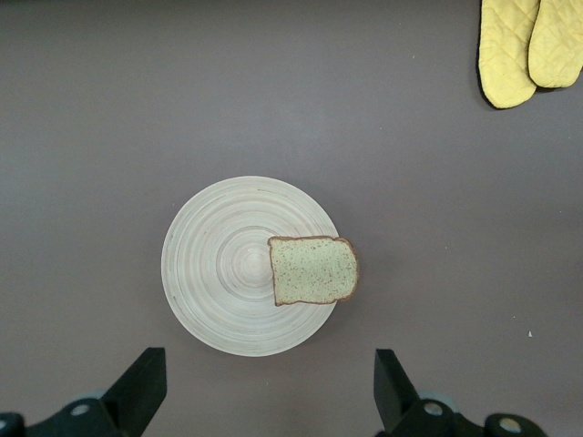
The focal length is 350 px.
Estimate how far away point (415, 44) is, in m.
0.580
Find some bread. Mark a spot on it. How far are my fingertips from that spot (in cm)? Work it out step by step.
Where the fingertips would meet: at (272, 355), depth ≈ 16.4 cm
Bread: at (314, 269), depth ≈ 56.6 cm
Forward = object depth - fingertip depth = 56.6 - 16.4 = 40.2 cm
Right of the fingertips ≈ 4.3 cm
Down from the fingertips ≈ 1.2 cm
Straight-line distance = sqrt(forward^2 + right^2 + down^2) = sqrt(40.2^2 + 4.3^2 + 1.2^2) = 40.4 cm
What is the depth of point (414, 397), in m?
0.116
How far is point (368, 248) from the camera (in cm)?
61.5
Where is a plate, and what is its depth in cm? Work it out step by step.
Position in the image: (217, 279)
Edges: (244, 355), (253, 176)
Span in the image = sqrt((253 - 244)^2 + (355 - 176)^2) = 179 px
True span ≈ 29.8 cm
Distance = focal length * true span / span in the image = 350 * 29.8 / 179 = 58.3 cm
